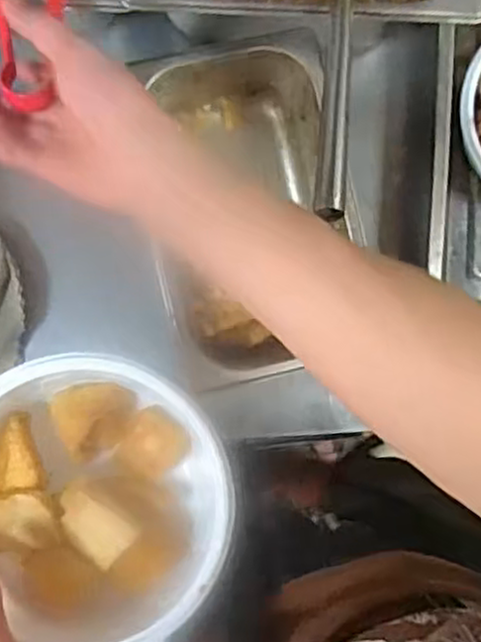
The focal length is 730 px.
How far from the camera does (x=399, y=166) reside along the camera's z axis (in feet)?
2.188

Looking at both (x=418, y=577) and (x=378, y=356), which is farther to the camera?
(x=418, y=577)

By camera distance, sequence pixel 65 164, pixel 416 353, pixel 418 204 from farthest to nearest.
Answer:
pixel 418 204, pixel 65 164, pixel 416 353

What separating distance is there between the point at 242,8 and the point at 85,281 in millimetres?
268

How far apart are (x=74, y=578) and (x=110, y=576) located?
22mm

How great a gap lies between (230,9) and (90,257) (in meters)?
0.245

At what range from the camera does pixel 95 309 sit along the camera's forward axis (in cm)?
65.1

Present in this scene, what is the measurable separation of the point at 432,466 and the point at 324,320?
0.284 feet

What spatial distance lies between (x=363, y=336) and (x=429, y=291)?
0.123 feet

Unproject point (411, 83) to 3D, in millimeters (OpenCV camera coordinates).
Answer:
(155, -216, 660)

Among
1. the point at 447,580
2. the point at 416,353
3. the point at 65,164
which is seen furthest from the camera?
the point at 447,580

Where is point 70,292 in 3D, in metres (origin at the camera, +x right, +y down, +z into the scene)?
(-0.150, -0.025, 0.646)

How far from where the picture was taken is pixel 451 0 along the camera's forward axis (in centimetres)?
52.5

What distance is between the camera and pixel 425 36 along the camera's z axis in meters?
0.649

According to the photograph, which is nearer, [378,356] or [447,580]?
[378,356]

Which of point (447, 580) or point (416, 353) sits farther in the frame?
point (447, 580)

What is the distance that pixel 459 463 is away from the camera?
0.339 metres

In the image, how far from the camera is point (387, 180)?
0.667 m

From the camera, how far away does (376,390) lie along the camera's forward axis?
1.163ft

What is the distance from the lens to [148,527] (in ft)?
1.497

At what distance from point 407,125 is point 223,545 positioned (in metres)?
0.426

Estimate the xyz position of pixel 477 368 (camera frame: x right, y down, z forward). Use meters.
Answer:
(0.107, 0.021, 0.328)

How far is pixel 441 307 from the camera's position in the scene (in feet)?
1.111
